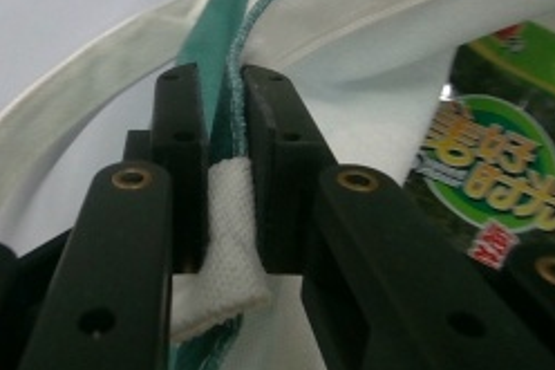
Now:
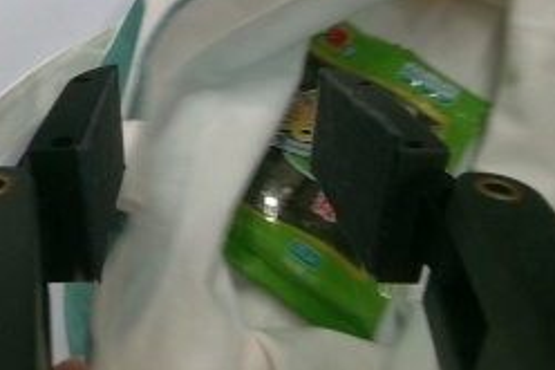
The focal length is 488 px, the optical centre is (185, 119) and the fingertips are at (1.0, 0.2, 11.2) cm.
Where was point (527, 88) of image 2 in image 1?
out of view
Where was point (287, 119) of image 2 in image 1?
[431, 134]
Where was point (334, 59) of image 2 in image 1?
[495, 55]
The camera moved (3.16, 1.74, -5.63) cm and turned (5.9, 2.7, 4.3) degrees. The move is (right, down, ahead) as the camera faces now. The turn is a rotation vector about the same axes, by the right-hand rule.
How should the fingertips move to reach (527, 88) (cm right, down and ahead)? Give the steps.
Match in image 1: out of view, so can't triangulate
Depth by eye ≈ 23.0 cm
Right of the camera ≈ 16.3 cm
Down from the camera ≈ -1.5 cm
From the fingertips = (right, down, depth) - fingertips = (16.3, -1.5, 23.0) - (1.0, 0.2, 11.2) = (15.3, -1.7, 11.8) cm
Between the fingers? no
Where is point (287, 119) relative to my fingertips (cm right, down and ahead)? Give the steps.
Match in image 1: (431, 134)
Lens distortion: small
Corrected for the turn = (431, 134) rotated by (-5.9, -2.7, -4.3) degrees = (407, 166)
Shift in x = 407 - 287 = 120 px
Pixels from centre = 407 - 185 = 222 px
Depth = (focal length × move right - pixels from centre × move ahead) / shift = (488 × 3.16 - 222 × (-5.63)) / 120 = (1542.08 - (-1249.86)) / 120 = 2791.94 / 120 = 23.3 cm
Right of the camera = (x - centre x) × depth / focal length = (287 - 185) × 23.3 / 488 = 4.9 cm
Down from the camera = (y - centre y) × depth / focal length = (119 - 119) × 23.3 / 488 = 0.0 cm
From the fingertips = (right, down, depth) - fingertips = (4.9, 0.0, 23.3) - (1.0, 0.2, 11.2) = (3.9, -0.2, 12.1) cm
Between the fingers? no
